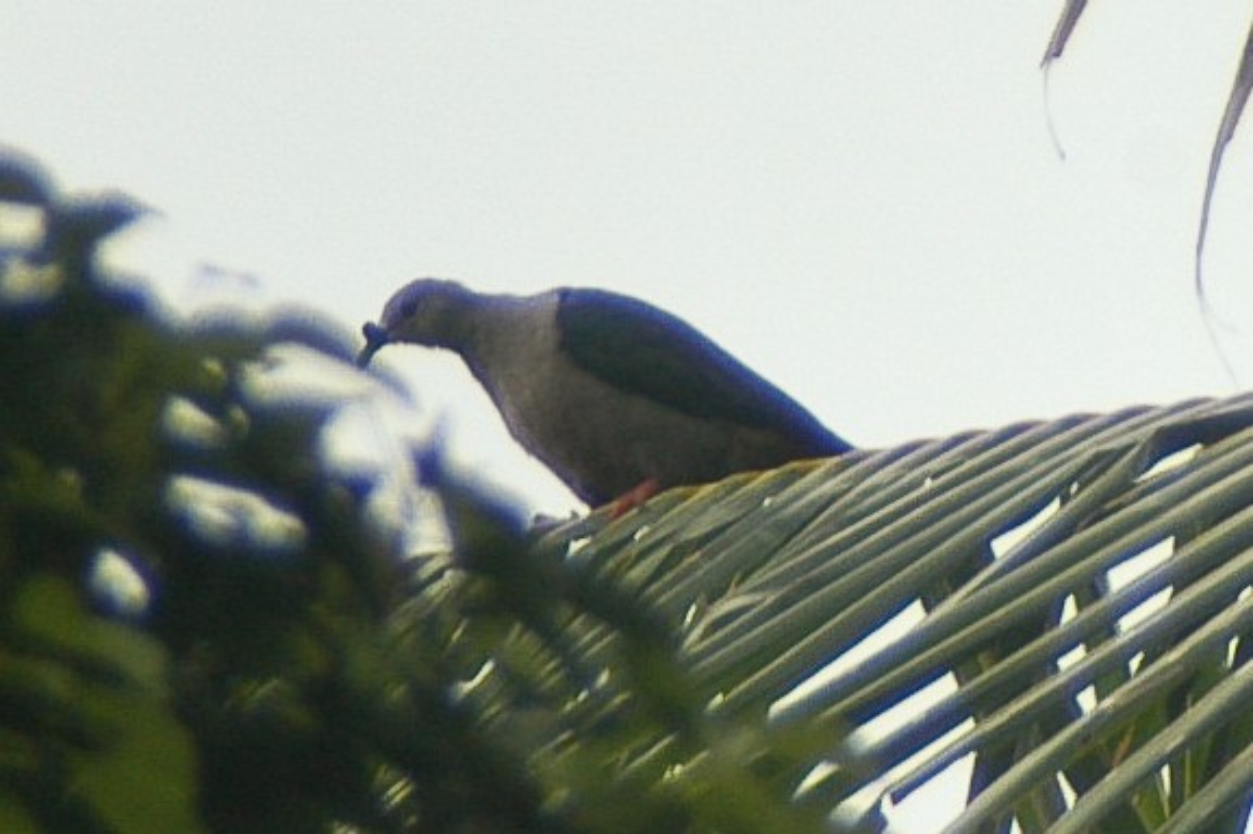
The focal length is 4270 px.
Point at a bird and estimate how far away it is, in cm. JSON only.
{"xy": [609, 387], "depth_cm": 274.0}
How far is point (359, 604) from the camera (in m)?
1.239
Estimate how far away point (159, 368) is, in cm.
123.1
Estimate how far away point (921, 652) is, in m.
1.576
